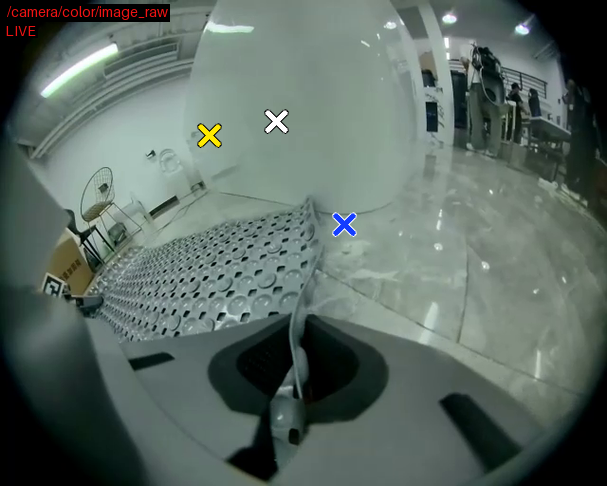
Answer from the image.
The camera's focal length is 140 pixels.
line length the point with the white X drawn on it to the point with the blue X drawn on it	8.3 inches
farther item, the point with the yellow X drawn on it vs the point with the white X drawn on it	The point with the yellow X drawn on it
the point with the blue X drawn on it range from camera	8.4 inches
